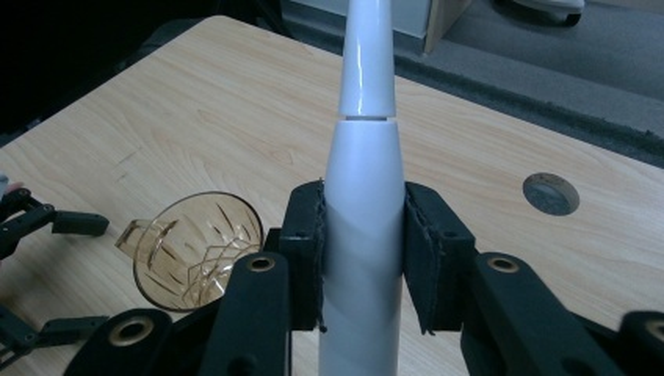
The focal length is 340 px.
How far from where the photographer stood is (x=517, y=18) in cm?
149.0

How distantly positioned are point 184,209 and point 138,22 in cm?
149.3

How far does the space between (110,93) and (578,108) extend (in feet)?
4.442

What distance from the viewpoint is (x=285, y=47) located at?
48.6cm

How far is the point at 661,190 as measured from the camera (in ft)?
1.038

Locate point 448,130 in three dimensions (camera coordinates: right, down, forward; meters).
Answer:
(0.130, -0.063, 0.376)

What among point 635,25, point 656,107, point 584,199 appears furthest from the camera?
point 635,25

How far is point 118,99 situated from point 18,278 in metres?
0.242

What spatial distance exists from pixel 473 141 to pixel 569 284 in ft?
0.532

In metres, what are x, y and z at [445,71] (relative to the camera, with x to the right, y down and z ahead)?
(0.442, -0.451, 1.315)

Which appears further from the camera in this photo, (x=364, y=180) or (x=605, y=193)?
(x=605, y=193)

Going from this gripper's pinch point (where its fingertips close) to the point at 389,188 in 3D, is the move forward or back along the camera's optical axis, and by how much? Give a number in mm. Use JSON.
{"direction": "back", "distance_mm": 25}

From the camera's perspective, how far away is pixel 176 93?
44.3cm

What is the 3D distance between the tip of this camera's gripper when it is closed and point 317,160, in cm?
25.4

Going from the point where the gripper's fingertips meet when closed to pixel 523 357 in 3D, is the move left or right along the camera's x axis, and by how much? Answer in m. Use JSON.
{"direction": "right", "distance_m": 0.019}

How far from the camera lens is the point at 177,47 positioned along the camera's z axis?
19.90 inches

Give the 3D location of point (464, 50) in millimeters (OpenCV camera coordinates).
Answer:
(542, -557, 1381)

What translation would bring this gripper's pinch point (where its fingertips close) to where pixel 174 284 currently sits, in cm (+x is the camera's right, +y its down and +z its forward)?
(-11.7, 6.0, 12.1)

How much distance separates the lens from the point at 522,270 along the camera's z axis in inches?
2.65

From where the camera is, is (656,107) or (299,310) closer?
(299,310)

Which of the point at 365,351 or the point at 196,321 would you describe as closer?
the point at 196,321

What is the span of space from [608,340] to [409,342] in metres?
0.213

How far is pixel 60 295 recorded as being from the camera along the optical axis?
29.3cm

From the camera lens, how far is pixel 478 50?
1375 mm

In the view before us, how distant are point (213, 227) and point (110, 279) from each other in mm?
132

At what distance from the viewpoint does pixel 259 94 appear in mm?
430

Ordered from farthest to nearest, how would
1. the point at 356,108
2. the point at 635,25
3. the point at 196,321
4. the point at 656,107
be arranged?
1. the point at 635,25
2. the point at 656,107
3. the point at 356,108
4. the point at 196,321
